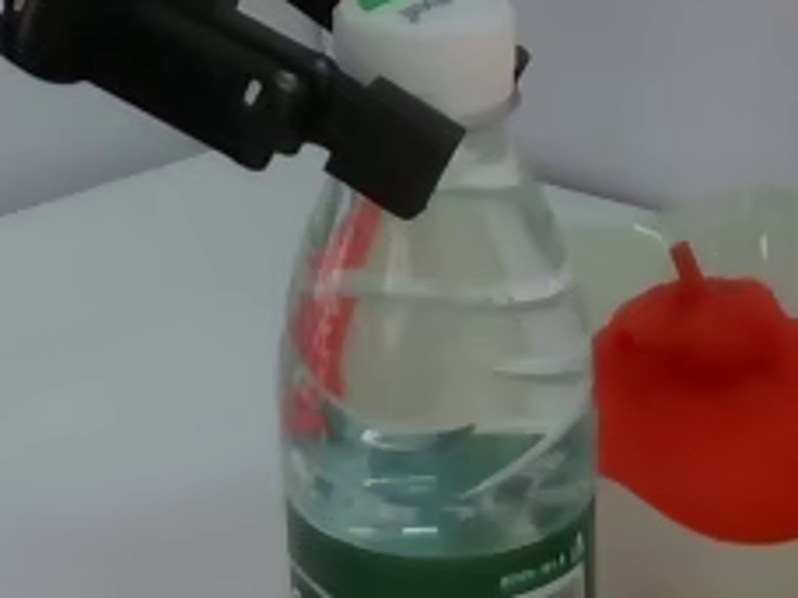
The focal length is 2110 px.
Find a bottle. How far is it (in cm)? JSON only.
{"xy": [442, 340], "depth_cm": 38.3}
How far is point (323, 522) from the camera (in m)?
0.393
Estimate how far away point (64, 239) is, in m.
0.921
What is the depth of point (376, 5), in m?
0.387
